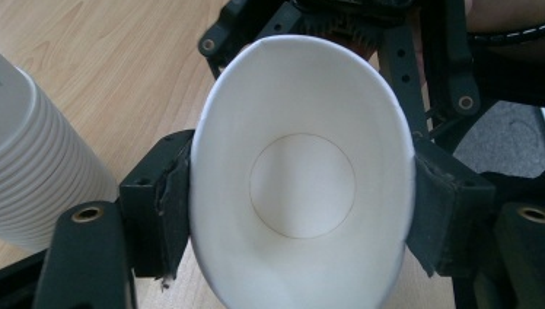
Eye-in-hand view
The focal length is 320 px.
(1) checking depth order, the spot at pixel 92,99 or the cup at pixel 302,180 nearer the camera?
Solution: cup at pixel 302,180
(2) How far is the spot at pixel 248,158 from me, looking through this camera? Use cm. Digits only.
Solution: 11.0
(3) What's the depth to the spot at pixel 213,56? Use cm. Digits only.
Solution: 14.1
